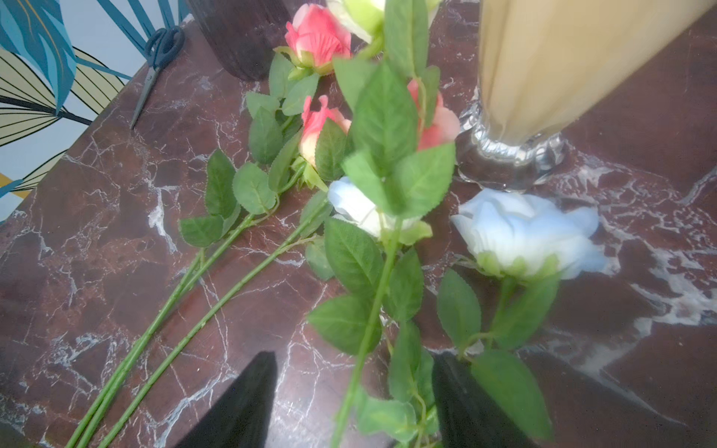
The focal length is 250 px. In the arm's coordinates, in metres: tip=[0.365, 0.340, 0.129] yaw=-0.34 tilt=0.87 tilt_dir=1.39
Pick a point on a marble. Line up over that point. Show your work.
Marble: at (621, 355)
Where the gripper would land: (376, 349)
Error right in the picture: about 0.161 m
Error up in the picture: about -0.001 m
Picture right, in the arm's axes = (cos(yaw), sin(yaw)) = (cos(-0.34), sin(-0.34)) = (0.943, -0.333)
Picture up, in the arm's axes = (-sin(yaw), cos(yaw)) = (0.333, 0.943)
Move = error right * picture right + error up * picture up = 0.161 * (0.943, -0.333) + (-0.001) * (0.333, 0.943) = (0.151, -0.055) m
New position = tip + move = (0.365, 0.340) + (0.151, -0.055) = (0.516, 0.285) m
Length of the move = sqrt(0.151^2 + (-0.055)^2) = 0.161 m
Lined up already (within 0.02 m)? 0.161 >= 0.02, so no
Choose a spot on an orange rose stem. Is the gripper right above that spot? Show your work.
Orange rose stem: at (342, 417)
Where the gripper would land: (376, 349)
Error right in the picture: about -0.029 m
Error up in the picture: about -0.043 m
Picture right, in the arm's axes = (cos(yaw), sin(yaw)) = (cos(-0.34), sin(-0.34)) = (0.943, -0.333)
Picture up, in the arm's axes = (-sin(yaw), cos(yaw)) = (0.333, 0.943)
Move = error right * picture right + error up * picture up = -0.029 * (0.943, -0.333) + (-0.043) * (0.333, 0.943) = (-0.042, -0.031) m
New position = tip + move = (0.365, 0.340) + (-0.042, -0.031) = (0.323, 0.309) m
Length of the move = sqrt((-0.042)^2 + (-0.031)^2) = 0.052 m
Lined up (within 0.02 m)? 0.052 >= 0.02, so no
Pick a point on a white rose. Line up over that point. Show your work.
White rose: at (514, 226)
Where the gripper would land: (376, 349)
Error right in the picture: about 0.090 m
Error up in the picture: about 0.068 m
Picture right, in the arm's axes = (cos(yaw), sin(yaw)) = (cos(-0.34), sin(-0.34)) = (0.943, -0.333)
Picture up, in the arm's axes = (-sin(yaw), cos(yaw)) = (0.333, 0.943)
Move = error right * picture right + error up * picture up = 0.090 * (0.943, -0.333) + 0.068 * (0.333, 0.943) = (0.108, 0.034) m
New position = tip + move = (0.365, 0.340) + (0.108, 0.034) = (0.473, 0.374) m
Length of the move = sqrt(0.108^2 + 0.034^2) = 0.113 m
Lined up already (within 0.02 m)? 0.113 >= 0.02, so no
